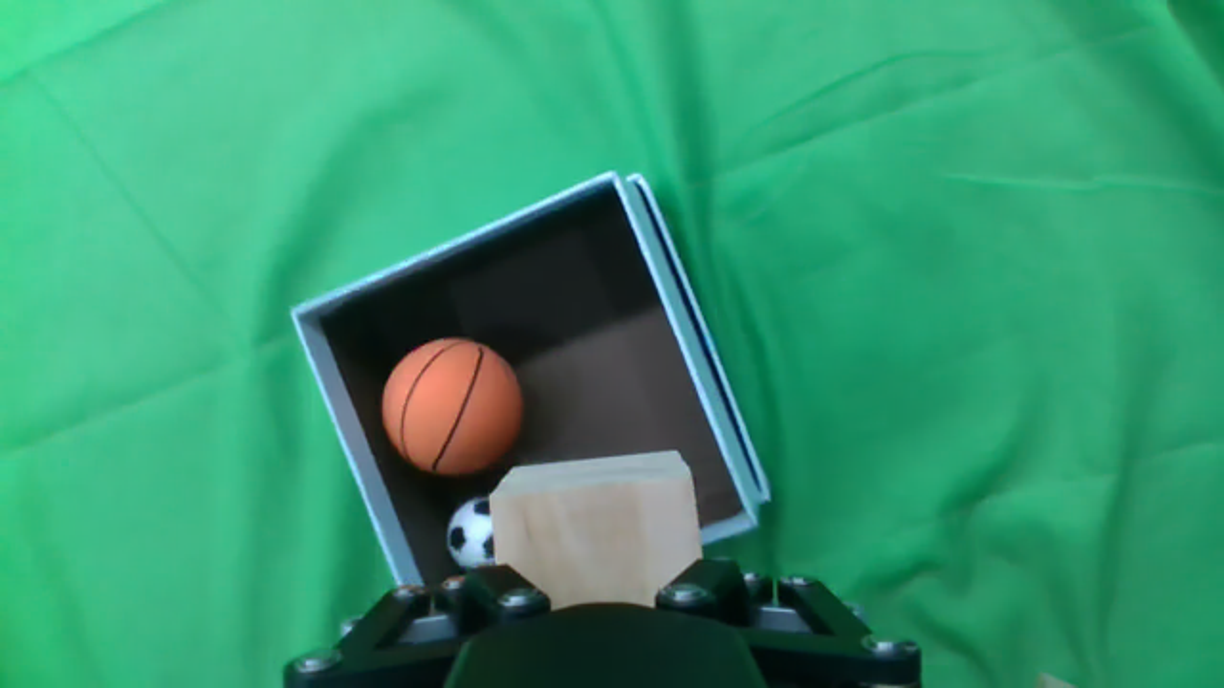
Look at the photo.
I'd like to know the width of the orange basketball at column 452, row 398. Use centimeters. 5.7 centimeters
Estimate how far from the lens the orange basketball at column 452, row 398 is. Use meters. 0.356 meters
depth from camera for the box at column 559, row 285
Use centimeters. 40.6 centimeters
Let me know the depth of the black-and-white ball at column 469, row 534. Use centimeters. 38.1 centimeters
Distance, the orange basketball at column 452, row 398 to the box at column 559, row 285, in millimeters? 82 millimeters
